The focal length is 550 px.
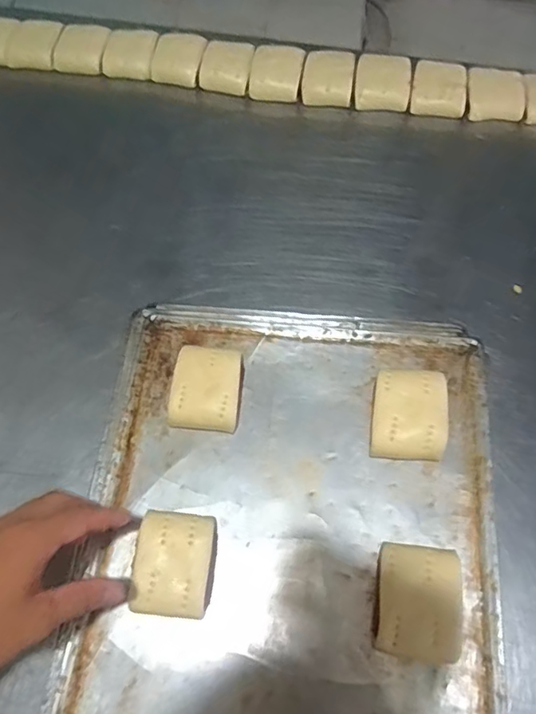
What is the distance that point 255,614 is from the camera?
1.422 ft

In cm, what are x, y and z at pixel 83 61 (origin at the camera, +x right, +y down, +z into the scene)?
(-24.5, -39.2, 72.3)

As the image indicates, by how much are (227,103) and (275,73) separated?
0.071 metres

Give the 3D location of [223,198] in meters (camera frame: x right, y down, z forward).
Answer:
(-0.052, -0.185, 0.635)

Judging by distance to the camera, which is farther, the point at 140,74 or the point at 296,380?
the point at 140,74

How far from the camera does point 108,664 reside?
418mm

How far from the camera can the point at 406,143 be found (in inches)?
26.71

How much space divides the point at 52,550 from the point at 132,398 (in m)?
0.184

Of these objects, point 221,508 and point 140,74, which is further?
point 140,74

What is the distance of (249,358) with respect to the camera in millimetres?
524

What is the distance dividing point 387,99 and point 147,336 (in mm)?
432

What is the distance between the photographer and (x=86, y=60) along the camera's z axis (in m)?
0.723

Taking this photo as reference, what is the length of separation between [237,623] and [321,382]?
0.215 meters

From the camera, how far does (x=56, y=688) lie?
414 mm

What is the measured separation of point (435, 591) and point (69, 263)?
49.4cm

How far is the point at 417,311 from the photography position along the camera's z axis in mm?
583

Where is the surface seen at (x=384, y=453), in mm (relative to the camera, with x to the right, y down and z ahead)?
(100, 83, 466)

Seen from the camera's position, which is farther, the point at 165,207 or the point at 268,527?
the point at 165,207

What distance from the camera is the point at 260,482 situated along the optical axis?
476 mm

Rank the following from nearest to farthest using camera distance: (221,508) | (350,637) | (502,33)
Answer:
(350,637), (221,508), (502,33)

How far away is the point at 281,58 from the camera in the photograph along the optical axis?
708 millimetres

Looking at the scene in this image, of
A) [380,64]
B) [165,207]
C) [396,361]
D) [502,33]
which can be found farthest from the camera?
[502,33]

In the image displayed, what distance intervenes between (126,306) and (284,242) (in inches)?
7.51
